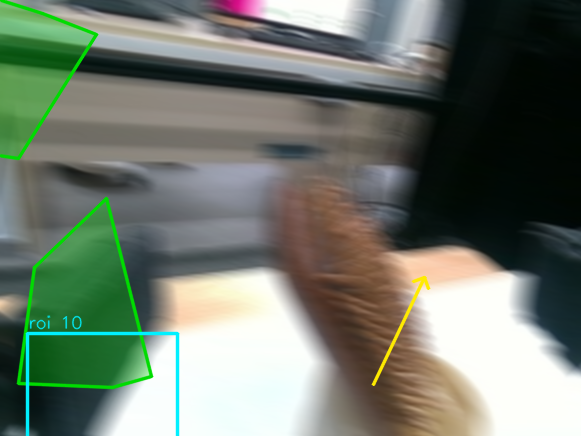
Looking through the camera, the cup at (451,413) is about 22.7 centimetres away.
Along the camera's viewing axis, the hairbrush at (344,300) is 13.8 centimetres out.
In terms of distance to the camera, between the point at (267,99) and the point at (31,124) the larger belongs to the point at (267,99).
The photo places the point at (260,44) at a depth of 139.5 centimetres.
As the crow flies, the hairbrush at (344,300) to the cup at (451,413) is 14.4 centimetres.
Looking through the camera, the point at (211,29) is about 137.9 centimetres away.
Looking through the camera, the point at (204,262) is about 147.7 centimetres away.
